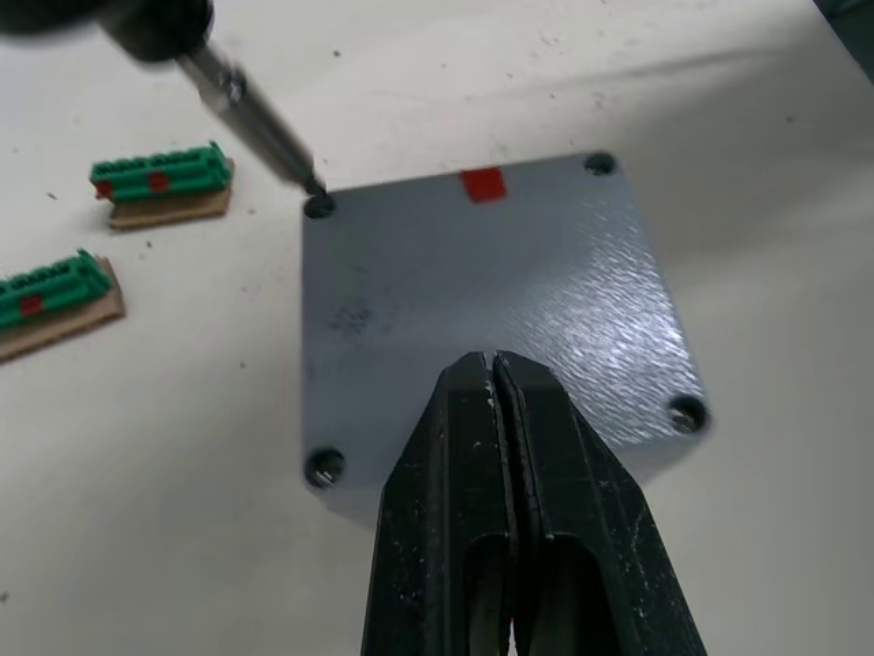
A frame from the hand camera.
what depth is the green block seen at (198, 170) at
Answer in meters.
0.195
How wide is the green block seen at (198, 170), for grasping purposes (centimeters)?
1.5
